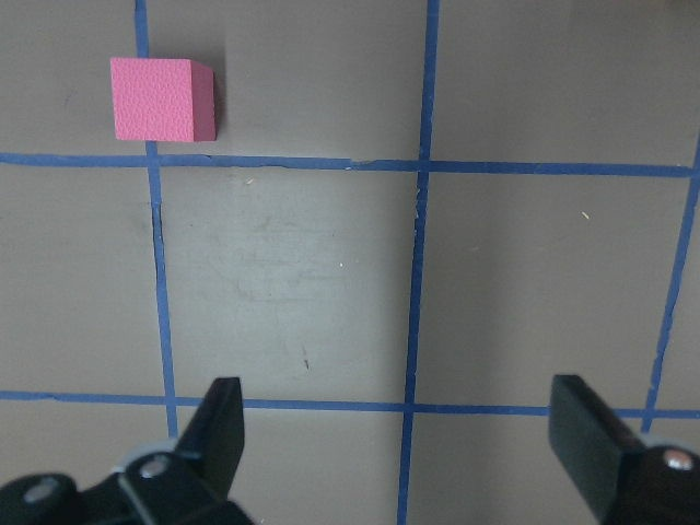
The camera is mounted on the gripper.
Input: If the end effector should aim straight at the pinkish-red block located at (161, 95), what in-plane move is needed?
Output: 16.5 centimetres to the left / 11.3 centimetres up
